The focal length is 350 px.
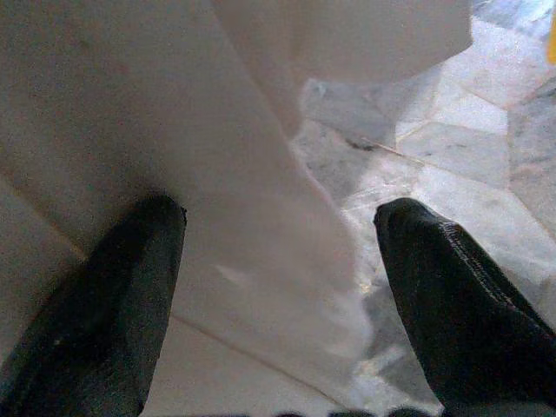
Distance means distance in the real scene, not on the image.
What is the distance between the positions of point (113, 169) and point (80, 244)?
0.062ft

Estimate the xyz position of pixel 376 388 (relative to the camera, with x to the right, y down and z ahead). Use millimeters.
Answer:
(174, 326, 620)

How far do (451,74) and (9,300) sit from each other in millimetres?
1037

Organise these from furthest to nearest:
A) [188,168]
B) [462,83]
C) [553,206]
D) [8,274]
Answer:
[462,83], [553,206], [188,168], [8,274]

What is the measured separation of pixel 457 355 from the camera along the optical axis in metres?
0.063

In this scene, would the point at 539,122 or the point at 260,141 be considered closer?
the point at 260,141

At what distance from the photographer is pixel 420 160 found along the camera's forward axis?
0.812 m

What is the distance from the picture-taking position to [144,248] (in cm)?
7.0

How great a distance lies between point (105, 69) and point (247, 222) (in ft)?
0.197

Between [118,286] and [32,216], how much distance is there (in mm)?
26

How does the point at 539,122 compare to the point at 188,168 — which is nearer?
the point at 188,168

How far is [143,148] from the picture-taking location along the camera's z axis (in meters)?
0.087

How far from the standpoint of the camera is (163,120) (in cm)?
8.6

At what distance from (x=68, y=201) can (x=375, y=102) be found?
97.1cm

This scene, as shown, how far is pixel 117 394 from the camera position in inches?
2.41

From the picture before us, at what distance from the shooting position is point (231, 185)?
105 millimetres

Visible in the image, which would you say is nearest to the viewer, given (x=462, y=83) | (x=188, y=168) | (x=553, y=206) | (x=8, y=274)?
(x=8, y=274)

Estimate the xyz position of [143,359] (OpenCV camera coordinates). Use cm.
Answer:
(-2.6, 3.0, 6.8)

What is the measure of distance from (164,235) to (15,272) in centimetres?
2.9

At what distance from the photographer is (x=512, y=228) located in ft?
2.197

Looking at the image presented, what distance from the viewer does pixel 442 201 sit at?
74.5 centimetres

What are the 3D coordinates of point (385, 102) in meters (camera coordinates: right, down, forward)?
(0.286, -0.276, 0.941)
